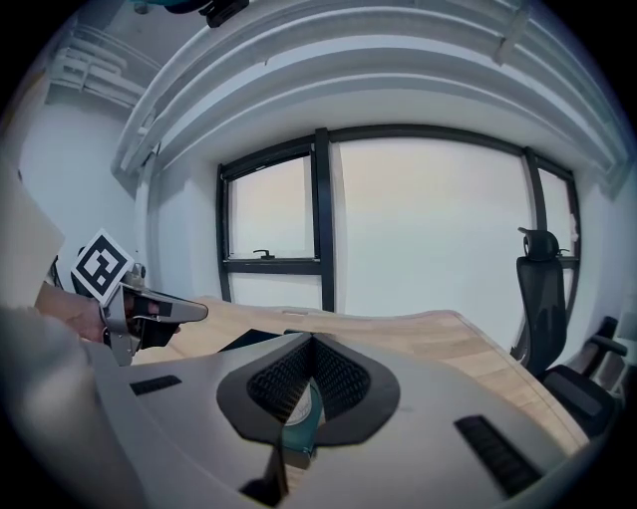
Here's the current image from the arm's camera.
> I need to know: is the spot at pixel 187,346 nearer the camera than the spot at pixel 233,222 is? Write 1 for yes and 0 for no.
1
> Check which of the spot at pixel 328,387 and the spot at pixel 209,141 is farther from the camera.
The spot at pixel 209,141
> How far into the scene is the spot at pixel 207,154, counting from the camera? Measure in centimetres.
86.2 centimeters
> What distance separates the spot at pixel 281,160 from the camera? Measure in centimetres.
91.6 centimeters
> Is the spot at pixel 418,237 more distant from the camera than 130 centimeters? Write 1 for yes and 0 for no.
0
> I'd like to know the distance between the spot at pixel 418,237 and the spot at pixel 207,154. Measure in centimetres.
155.2 centimeters
